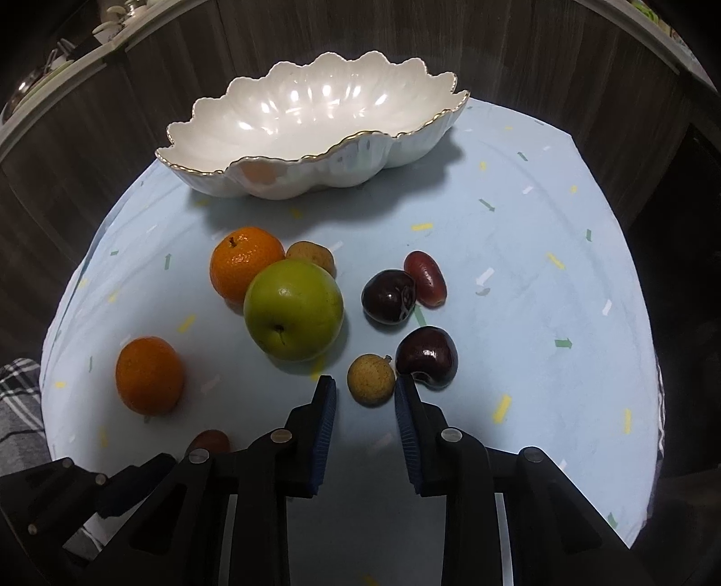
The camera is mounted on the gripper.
Less than 30 cm between the lens and the spot at pixel (144,437)? True or false? true
In terms of distance to the camera, which is greater: the spot at pixel (319,106) or the spot at pixel (503,310)? The spot at pixel (319,106) is the more distant one.
Which one is deeper in the image, the spot at pixel (380,128) or the spot at pixel (412,521)? Looks like the spot at pixel (380,128).
How far is the spot at pixel (369,383) from me, looking through this camera? [centimetres] The spot at pixel (369,383) sits about 11.8 cm away.
At what distance from the camera does the spot at pixel (275,180) appear? [centimetres] Its depth is about 14.5 cm.
